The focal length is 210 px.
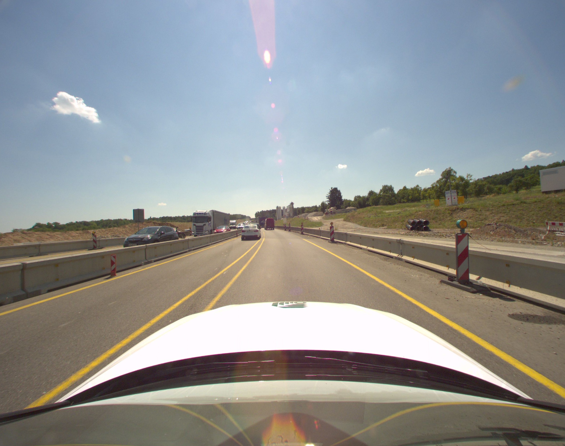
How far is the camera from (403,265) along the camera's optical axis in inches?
276

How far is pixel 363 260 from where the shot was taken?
801cm

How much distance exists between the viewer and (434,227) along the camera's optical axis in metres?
30.4

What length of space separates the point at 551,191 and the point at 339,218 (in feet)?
158

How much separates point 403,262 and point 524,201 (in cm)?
3184

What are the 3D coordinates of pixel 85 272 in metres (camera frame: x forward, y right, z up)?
(6.22, -5.91, -1.49)

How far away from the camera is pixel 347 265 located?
7291 mm

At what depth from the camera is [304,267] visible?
23.4 ft

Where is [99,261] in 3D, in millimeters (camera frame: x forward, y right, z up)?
(6684, -5916, -1249)

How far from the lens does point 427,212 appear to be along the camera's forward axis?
1390 inches

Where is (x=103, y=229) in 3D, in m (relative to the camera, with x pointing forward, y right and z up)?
(76.89, -66.67, -2.73)

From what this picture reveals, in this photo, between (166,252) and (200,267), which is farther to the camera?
(166,252)

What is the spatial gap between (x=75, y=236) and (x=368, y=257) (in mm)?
87072

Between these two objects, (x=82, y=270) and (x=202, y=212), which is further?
(x=202, y=212)

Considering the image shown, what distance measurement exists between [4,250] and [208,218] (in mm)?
20198

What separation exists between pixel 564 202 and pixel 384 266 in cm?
3241

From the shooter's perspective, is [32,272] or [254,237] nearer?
[32,272]

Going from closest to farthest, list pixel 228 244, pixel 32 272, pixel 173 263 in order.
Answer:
pixel 32 272, pixel 173 263, pixel 228 244

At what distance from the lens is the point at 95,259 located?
6.55 m

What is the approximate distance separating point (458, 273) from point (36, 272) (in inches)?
385

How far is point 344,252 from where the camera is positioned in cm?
1044

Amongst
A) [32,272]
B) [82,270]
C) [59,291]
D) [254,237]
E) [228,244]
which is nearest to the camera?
[32,272]

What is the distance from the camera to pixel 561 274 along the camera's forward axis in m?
3.35
